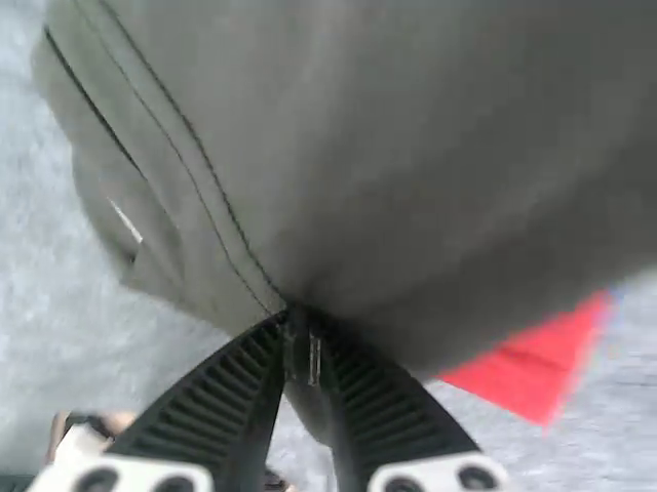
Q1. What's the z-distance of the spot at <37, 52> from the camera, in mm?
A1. It's roughly 174 mm from the lens.

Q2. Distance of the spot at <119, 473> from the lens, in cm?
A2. Close to 7.2 cm.

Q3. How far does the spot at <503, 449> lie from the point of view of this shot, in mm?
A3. It's roughly 257 mm from the lens.

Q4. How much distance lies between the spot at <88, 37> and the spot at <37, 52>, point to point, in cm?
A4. Close to 2.6 cm.

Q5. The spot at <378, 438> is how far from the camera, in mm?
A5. Close to 85 mm.

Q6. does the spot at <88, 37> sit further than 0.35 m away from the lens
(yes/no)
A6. No.

